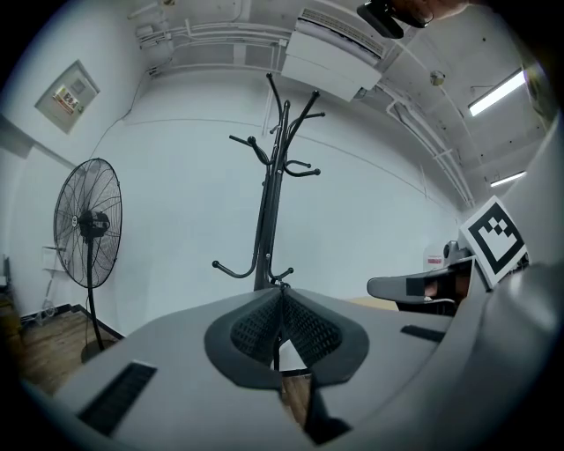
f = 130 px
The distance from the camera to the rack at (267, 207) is 39 centimetres.
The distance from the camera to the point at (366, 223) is 120 centimetres.
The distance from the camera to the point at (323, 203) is 112 centimetres.
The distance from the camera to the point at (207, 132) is 99 centimetres.
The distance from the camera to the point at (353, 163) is 130 centimetres.
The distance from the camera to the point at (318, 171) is 42 centimetres.
